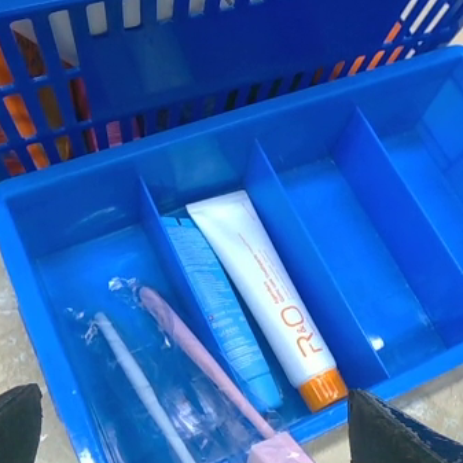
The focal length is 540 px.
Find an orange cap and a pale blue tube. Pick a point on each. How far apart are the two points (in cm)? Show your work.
Orange cap: pixel (327, 389), depth ≈ 33.2 cm
Pale blue tube: pixel (208, 279), depth ≈ 35.7 cm
Gap in the image plane ≈ 10.2 cm
Depth gap = 35.7 − 33.2 = 2.5 cm
Distance = √(gap in the image plane² + depth gap²) = √(10.2² + 2.5²) = 10.5 cm
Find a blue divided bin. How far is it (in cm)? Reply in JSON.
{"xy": [430, 232], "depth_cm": 35.3}
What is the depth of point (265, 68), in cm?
32.1
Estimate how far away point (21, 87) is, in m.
0.26
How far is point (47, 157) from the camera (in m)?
0.32
